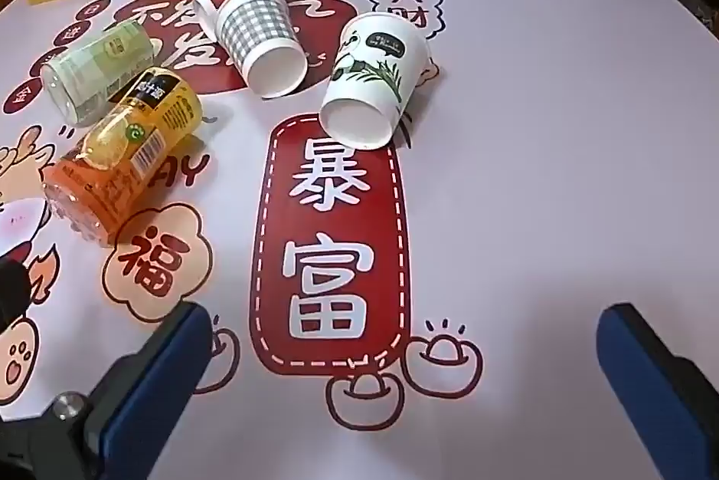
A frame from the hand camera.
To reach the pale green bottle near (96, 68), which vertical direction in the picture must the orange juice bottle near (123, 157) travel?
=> up
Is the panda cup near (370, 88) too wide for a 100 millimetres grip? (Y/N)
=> N
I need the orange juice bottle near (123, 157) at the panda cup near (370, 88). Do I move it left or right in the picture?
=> right
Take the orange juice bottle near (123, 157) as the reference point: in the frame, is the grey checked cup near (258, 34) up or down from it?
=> up
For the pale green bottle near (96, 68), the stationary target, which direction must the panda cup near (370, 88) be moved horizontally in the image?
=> left
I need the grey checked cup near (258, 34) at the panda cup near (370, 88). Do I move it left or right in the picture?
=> right
